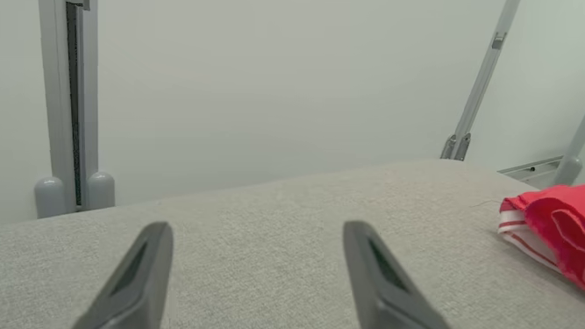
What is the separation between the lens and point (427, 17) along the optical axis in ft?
3.114

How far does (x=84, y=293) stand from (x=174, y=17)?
0.483 m

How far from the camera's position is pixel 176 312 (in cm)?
22.8

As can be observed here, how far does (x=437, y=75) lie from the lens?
1055 mm

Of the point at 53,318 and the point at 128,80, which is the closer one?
the point at 53,318

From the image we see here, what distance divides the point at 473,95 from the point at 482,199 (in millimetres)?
781

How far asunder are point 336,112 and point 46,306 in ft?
2.446

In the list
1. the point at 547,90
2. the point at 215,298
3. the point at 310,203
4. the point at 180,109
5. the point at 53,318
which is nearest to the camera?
the point at 53,318

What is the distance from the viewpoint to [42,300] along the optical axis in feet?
0.720

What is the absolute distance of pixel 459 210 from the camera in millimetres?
447

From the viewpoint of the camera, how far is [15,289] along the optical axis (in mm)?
225

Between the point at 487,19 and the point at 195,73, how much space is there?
2.540 feet

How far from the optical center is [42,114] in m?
0.561

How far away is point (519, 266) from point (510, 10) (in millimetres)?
969

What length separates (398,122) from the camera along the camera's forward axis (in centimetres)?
104.5

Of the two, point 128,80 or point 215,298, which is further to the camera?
point 128,80

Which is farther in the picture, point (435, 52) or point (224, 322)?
point (435, 52)

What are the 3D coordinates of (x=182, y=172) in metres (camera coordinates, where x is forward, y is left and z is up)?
(0.729, 0.187, -0.014)

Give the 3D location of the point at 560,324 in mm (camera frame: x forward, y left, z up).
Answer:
(294, -186, -111)

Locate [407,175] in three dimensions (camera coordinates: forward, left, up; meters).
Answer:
(0.524, -0.139, -0.015)

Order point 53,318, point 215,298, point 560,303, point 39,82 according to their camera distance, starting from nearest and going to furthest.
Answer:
point 53,318 → point 215,298 → point 560,303 → point 39,82

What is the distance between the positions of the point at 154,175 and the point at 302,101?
12.24 inches

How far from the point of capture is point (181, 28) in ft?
2.079
